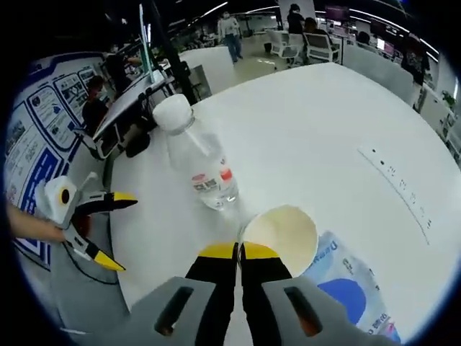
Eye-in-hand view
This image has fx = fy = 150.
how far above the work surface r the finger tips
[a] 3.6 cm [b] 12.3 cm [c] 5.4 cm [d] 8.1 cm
[d]
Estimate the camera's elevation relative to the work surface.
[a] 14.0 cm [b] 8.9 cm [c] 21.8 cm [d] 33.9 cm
[c]
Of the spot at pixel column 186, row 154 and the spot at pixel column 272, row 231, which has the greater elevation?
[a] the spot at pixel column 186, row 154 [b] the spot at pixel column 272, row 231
[a]
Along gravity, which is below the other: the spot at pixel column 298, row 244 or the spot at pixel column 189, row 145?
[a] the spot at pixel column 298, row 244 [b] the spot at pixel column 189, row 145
[a]
